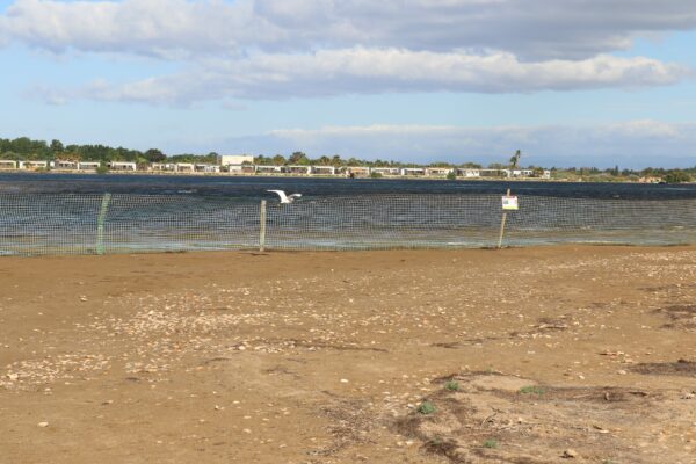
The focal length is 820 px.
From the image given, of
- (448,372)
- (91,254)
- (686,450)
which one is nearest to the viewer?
(686,450)

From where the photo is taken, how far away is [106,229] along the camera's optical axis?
38.7 metres

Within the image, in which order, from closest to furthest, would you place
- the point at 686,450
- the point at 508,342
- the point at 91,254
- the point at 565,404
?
the point at 686,450, the point at 565,404, the point at 508,342, the point at 91,254

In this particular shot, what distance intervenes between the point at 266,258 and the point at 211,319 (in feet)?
34.1

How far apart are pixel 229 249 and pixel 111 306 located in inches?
470

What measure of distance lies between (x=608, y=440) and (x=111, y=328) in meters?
8.77

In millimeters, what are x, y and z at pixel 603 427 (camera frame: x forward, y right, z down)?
(8250, 2585, 1976)

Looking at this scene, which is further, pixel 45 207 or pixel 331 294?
pixel 45 207

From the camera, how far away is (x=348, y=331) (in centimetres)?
1366

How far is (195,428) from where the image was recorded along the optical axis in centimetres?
864

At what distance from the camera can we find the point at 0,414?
29.7ft

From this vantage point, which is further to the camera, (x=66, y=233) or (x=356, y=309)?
(x=66, y=233)

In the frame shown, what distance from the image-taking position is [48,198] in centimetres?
6956

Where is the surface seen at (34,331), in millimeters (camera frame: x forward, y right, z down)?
(13508, -5193, 1641)

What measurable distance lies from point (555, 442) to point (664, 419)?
4.69ft

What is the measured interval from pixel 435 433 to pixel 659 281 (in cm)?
1287

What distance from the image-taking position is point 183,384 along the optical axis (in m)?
10.3

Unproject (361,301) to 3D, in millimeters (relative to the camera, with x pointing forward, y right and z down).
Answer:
(16766, 274, 1418)

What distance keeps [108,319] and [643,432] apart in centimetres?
971

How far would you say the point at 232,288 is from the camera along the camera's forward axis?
60.5ft

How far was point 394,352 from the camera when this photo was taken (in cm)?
1219

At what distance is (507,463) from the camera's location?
23.9ft

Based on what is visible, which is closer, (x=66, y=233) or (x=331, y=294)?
(x=331, y=294)
